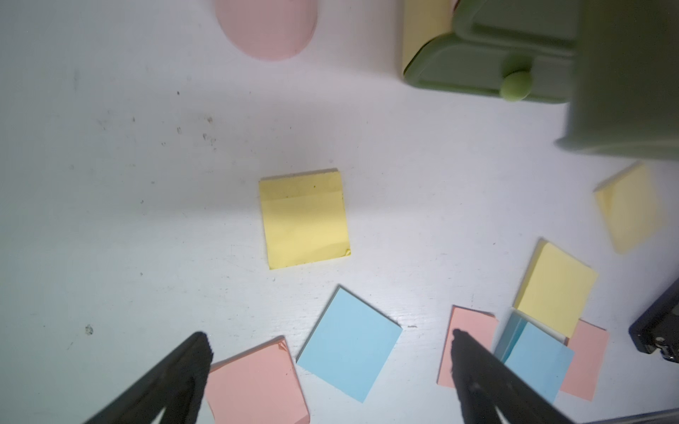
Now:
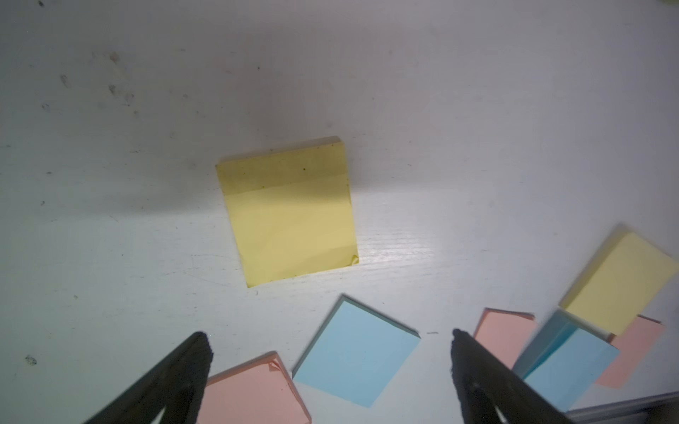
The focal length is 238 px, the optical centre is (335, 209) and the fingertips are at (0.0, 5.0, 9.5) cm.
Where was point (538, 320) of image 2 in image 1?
[498, 319]
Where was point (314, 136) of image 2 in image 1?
[321, 167]
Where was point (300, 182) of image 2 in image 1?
[311, 195]
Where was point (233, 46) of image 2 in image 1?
[278, 115]
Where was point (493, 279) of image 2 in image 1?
[454, 279]
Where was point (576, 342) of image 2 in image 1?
[534, 341]
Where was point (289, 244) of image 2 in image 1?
[301, 238]
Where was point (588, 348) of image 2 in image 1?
[546, 348]
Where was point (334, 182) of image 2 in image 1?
[334, 196]
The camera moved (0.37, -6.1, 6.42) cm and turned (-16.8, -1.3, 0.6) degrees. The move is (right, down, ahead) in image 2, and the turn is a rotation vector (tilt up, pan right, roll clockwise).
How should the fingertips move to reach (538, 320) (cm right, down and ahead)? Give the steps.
In image 1: (498, 319)
Lens distortion: small
Corrected for the turn = (498, 319) rotated by (16.8, 1.3, -0.6) degrees = (493, 242)
Parallax in y = 242 - 320 = -78 px
Pixels from centre = 242 - 209 = 33 px
Depth = (focal length * move down - pixels from centre * move ahead) / parallax = (238 * (-6.1) - 33 * 6.42) / (-78) = (-1451.8 - 211.86) / (-78) = -1663.66 / (-78) = 21.3 cm
Right of the camera ~ 18.2 cm
Down from the camera ~ 9.4 cm
Offset = (right, down, depth) - fingertips = (18.2, 9.4, 21.3) - (0.0, 5.0, 9.5) = (18.2, 4.4, 11.8) cm
Between the fingers? no
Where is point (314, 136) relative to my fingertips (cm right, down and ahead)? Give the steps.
In image 1: (321, 167)
Lens distortion: small
Corrected for the turn = (321, 167) rotated by (16.8, 1.3, -0.6) degrees = (324, 89)
Parallax in y = 89 - 136 = -47 px
Pixels from centre = 89 - 209 = -120 px
Depth = (focal length * move down - pixels from centre * move ahead) / parallax = (238 * (-6.1) - (-120) * 6.42) / (-47) = (-1451.8 - (-770.4)) / (-47) = -681.4 / (-47) = 14.5 cm
Right of the camera ~ -1.3 cm
Down from the camera ~ -4.1 cm
Offset = (right, down, depth) - fingertips = (-1.3, -4.1, 14.5) - (0.0, 5.0, 9.5) = (-1.3, -9.1, 5.0) cm
Between the fingers? no
